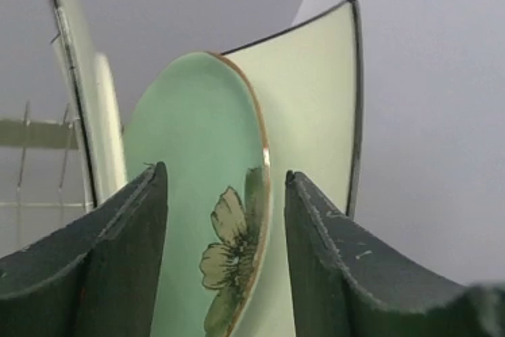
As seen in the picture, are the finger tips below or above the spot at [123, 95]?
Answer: Below
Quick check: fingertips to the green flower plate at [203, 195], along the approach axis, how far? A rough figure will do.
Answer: 3 inches
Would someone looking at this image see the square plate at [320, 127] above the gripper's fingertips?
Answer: Yes
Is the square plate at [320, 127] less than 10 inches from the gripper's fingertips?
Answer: Yes
